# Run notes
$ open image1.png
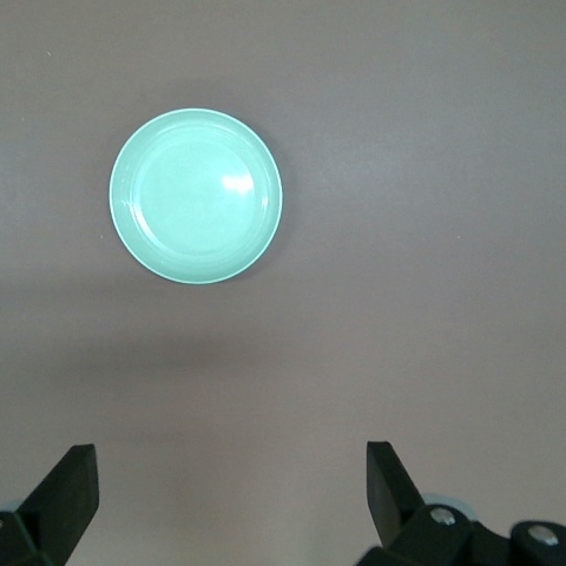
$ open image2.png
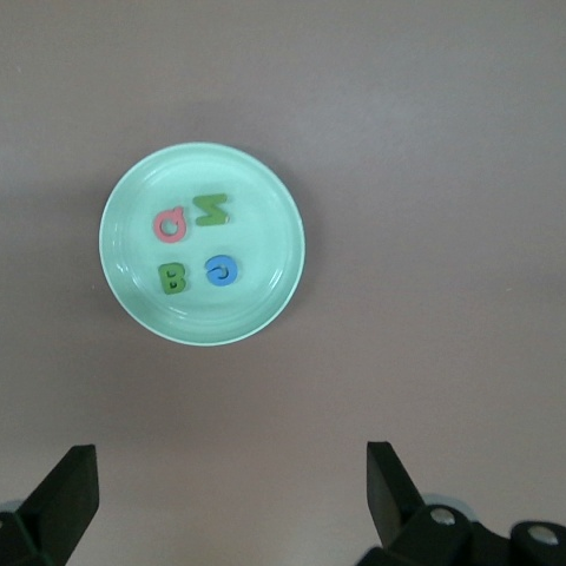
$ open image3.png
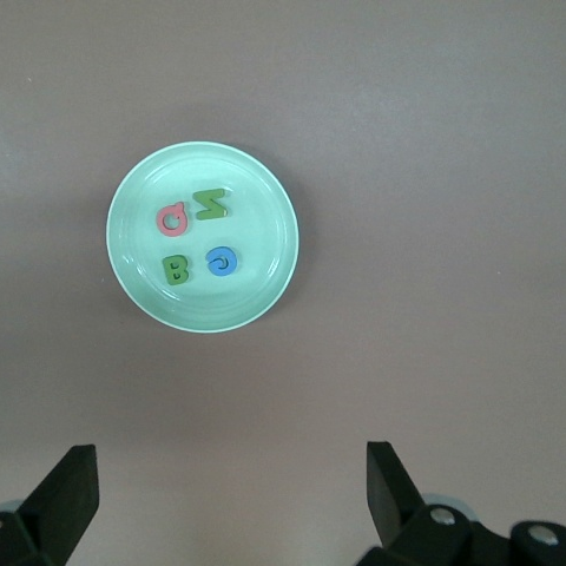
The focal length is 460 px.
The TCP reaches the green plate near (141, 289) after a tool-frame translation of twelve centimetres left, two centimetres up and thirty-three centimetres forward.
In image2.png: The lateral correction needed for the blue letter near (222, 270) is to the left.
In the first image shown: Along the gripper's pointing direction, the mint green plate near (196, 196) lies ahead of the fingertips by thirty-nine centimetres.
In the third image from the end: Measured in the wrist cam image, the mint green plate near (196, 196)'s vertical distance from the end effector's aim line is twelve centimetres up.
